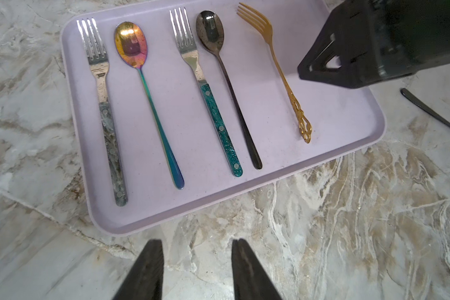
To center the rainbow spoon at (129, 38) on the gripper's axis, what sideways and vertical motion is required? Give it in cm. left by 8.9 centimeters, up by 6.2 centimeters
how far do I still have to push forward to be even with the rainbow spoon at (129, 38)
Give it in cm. 22.1 centimeters
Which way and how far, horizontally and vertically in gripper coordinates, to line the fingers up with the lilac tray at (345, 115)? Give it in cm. right by 19.7 centimeters, down by 2.8 centimeters
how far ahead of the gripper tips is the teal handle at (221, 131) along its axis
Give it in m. 0.164 meters
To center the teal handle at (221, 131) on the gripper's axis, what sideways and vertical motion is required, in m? right by 0.025 meters, down by 0.032 meters
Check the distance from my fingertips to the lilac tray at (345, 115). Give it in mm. 282 millimeters
